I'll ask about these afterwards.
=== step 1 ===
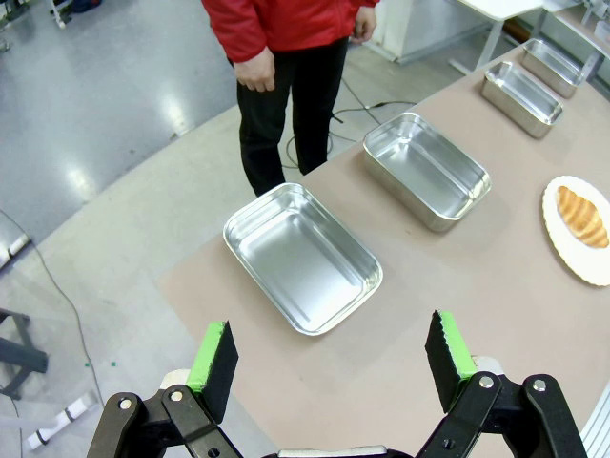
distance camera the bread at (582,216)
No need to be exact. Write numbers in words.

eighteen inches

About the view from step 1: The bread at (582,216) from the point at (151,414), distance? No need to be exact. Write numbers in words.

twenty-six inches

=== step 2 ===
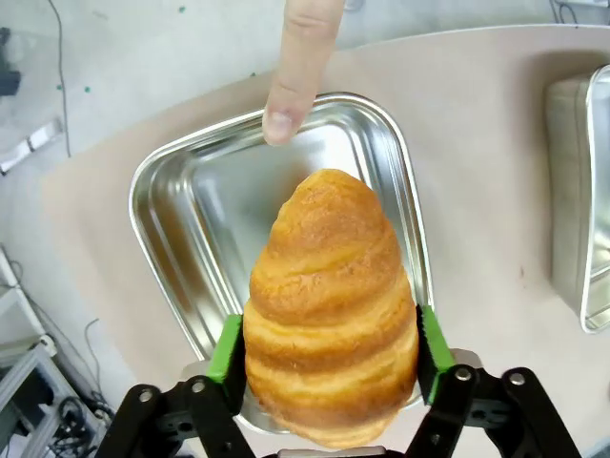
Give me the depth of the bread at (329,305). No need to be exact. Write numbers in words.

four inches

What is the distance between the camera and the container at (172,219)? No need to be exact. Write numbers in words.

seven inches

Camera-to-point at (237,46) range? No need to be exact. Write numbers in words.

thirty-seven inches

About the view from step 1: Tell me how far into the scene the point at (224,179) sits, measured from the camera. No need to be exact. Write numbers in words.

sixty-four inches

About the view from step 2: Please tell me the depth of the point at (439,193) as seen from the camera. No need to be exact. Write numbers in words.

eight inches

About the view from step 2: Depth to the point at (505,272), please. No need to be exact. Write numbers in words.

nine inches

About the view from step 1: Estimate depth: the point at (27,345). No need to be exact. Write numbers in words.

forty-four inches

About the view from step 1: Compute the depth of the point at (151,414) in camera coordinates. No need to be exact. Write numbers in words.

three inches

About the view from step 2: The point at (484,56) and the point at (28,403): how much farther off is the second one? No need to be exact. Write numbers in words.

thirty-three inches

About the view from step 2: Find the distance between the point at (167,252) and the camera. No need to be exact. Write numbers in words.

seven inches

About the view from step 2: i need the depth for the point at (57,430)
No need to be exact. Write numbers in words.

forty-three inches

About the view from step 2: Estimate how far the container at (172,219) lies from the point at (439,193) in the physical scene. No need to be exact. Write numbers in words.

six inches

